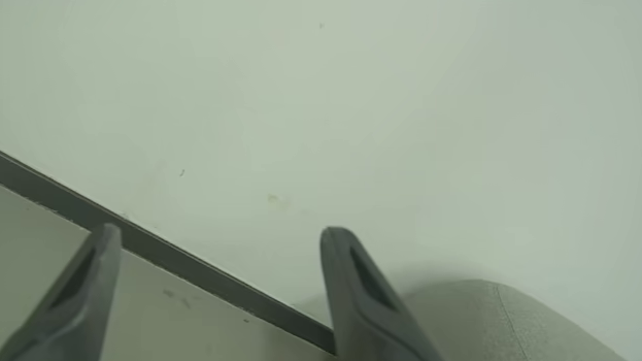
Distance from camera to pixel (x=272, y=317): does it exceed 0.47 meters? yes
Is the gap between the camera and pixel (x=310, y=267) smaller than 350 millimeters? no
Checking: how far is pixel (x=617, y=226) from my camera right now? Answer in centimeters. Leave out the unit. 75.0
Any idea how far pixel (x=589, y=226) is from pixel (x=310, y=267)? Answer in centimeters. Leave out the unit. 38.4
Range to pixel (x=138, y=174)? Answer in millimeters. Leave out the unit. 634
